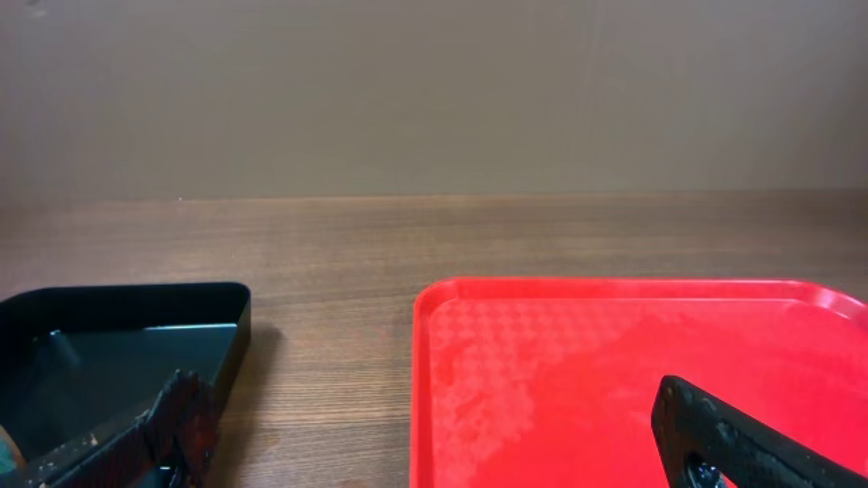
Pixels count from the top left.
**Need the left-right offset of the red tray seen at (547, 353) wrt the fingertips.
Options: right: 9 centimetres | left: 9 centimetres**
right: 9 centimetres

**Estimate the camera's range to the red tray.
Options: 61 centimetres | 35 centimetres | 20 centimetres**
35 centimetres

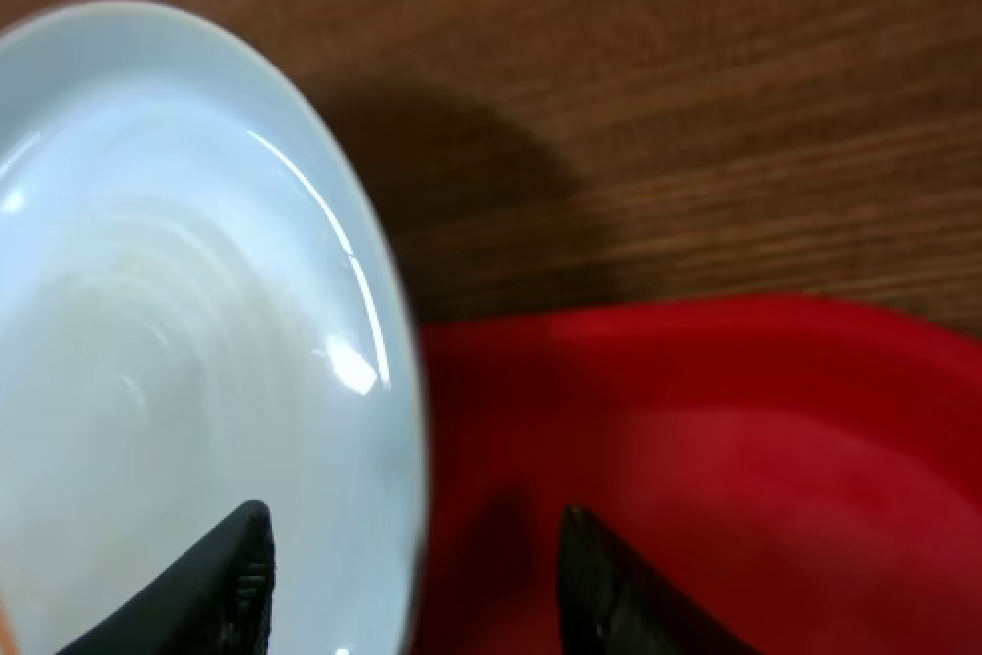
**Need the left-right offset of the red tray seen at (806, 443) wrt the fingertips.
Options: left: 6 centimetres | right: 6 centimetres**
right: 6 centimetres

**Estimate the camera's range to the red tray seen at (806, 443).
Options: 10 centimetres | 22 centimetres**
10 centimetres

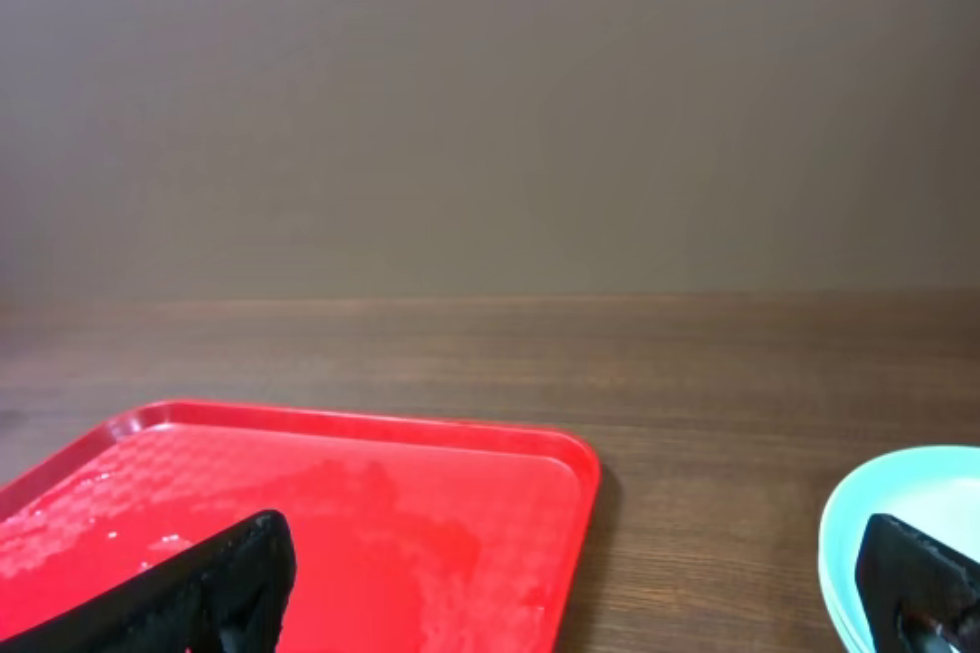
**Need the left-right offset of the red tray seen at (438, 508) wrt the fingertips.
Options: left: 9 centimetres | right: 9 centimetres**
left: 9 centimetres

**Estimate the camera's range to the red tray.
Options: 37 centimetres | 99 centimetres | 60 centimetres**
37 centimetres

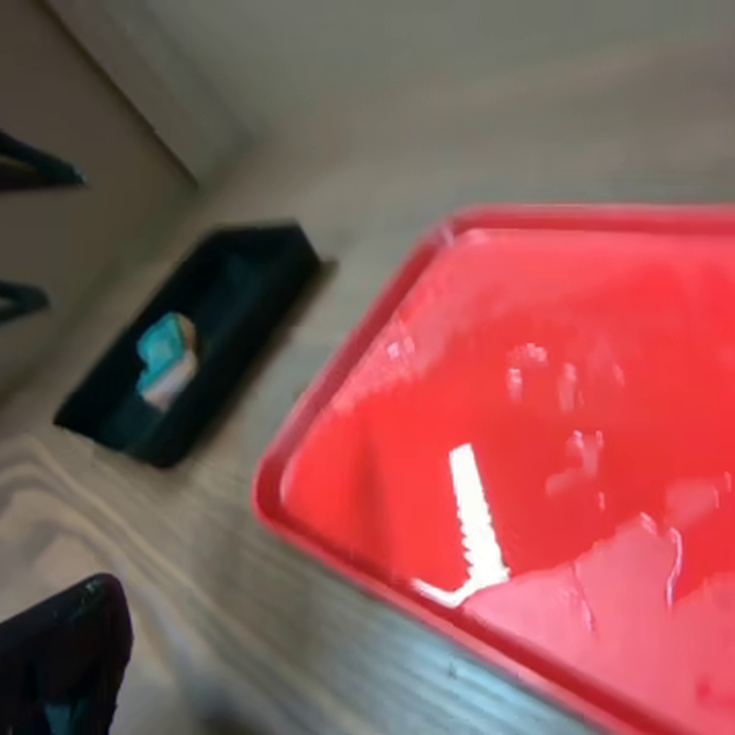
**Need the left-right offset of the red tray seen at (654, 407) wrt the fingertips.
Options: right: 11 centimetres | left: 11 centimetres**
right: 11 centimetres

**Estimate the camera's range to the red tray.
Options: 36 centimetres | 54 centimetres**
36 centimetres

